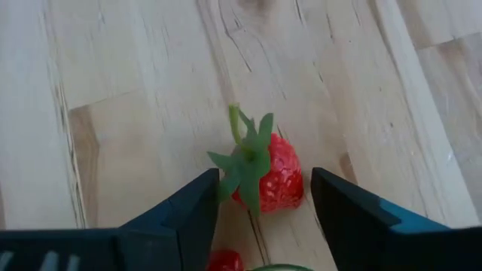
Give the distance from the end effector fingertips to the red berry @ column 282, row 190.
Around 15 millimeters
